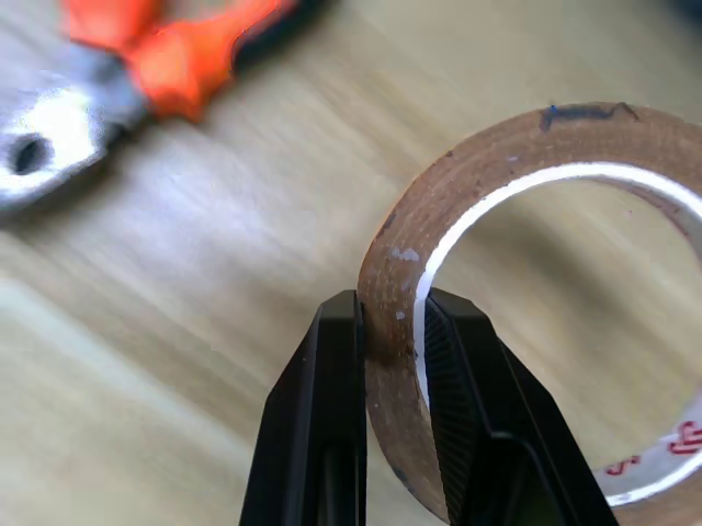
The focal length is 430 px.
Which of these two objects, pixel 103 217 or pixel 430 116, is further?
pixel 430 116

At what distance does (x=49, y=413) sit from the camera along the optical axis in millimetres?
125

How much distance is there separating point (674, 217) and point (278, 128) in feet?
0.384

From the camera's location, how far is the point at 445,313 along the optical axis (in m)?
0.080

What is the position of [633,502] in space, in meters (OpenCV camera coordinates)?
(0.067, 0.056, 0.099)

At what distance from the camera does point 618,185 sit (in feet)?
0.339

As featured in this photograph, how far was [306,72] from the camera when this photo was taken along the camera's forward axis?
14.8 cm

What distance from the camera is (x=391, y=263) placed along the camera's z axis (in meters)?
0.091

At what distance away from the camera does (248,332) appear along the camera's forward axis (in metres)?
0.139

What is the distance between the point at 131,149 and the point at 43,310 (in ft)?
0.176

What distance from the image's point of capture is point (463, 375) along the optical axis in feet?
0.222

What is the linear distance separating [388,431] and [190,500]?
0.080 m

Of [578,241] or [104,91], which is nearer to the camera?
[104,91]

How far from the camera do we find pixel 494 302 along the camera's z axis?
146 mm

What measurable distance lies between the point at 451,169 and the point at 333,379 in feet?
0.171

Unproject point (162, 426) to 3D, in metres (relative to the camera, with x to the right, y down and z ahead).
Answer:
(-0.056, 0.050, 0.132)

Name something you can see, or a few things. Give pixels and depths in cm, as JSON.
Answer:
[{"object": "tape", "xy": [527, 296], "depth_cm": 14.8}]

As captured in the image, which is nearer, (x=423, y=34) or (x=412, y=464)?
(x=412, y=464)
